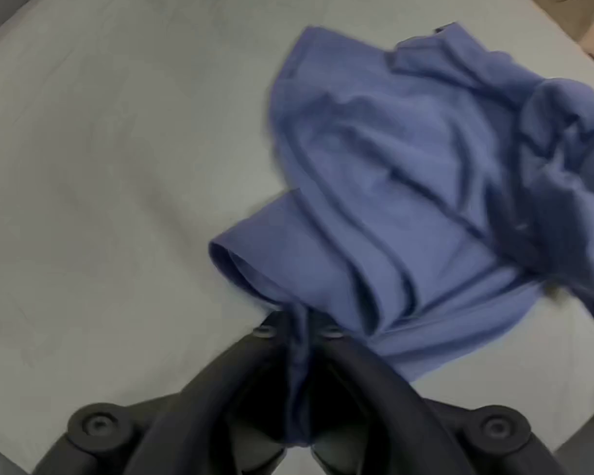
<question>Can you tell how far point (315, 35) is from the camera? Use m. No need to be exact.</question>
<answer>~0.18m</answer>
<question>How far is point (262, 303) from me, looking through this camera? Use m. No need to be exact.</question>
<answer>~0.12m</answer>
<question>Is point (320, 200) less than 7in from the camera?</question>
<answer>yes</answer>
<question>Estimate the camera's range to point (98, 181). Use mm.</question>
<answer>~136mm</answer>
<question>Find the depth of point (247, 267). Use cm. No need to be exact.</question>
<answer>~12cm</answer>
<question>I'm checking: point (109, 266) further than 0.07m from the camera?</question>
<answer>yes</answer>
